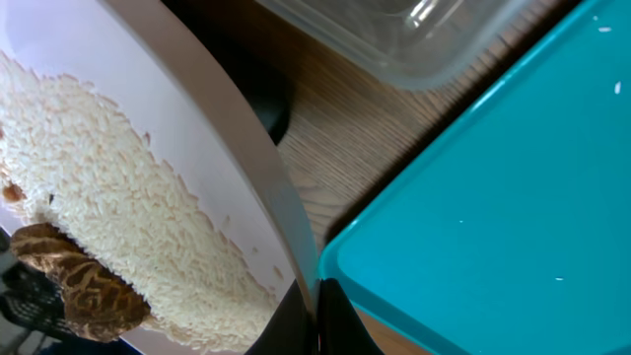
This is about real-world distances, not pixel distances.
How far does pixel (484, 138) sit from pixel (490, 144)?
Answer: 0.6 cm
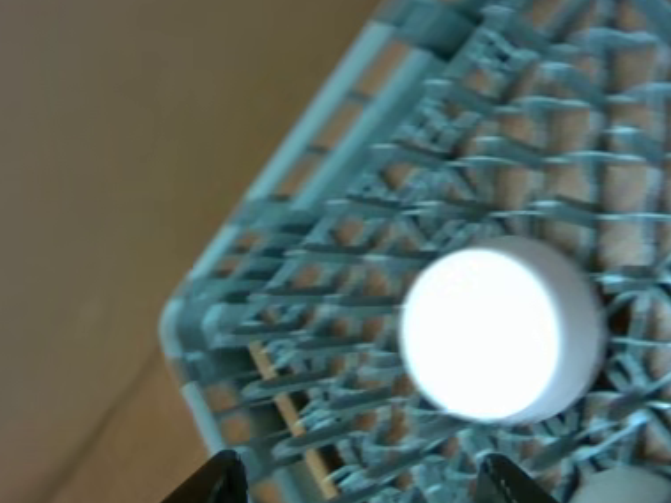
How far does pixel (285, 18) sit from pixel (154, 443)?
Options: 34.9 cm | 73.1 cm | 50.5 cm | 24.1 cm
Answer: 50.5 cm
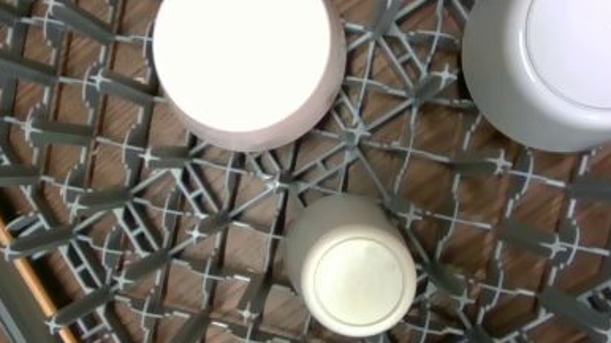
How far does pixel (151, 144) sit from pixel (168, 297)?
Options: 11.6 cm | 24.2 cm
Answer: 11.6 cm
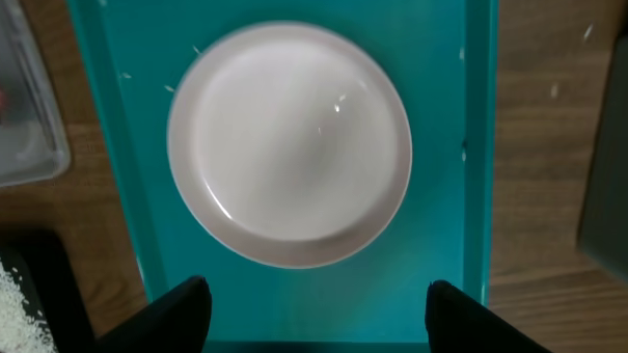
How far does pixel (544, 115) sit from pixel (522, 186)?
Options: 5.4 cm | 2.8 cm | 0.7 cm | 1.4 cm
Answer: 5.4 cm
